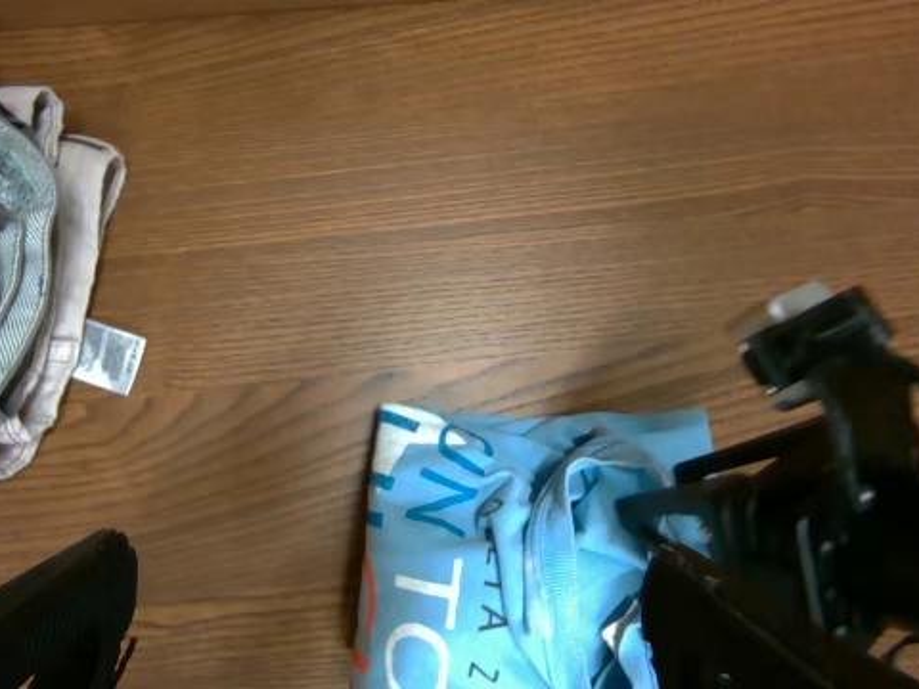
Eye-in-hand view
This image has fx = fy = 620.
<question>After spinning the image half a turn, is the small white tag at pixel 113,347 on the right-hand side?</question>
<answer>Yes.</answer>
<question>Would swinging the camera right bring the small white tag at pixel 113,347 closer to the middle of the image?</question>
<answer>No.</answer>
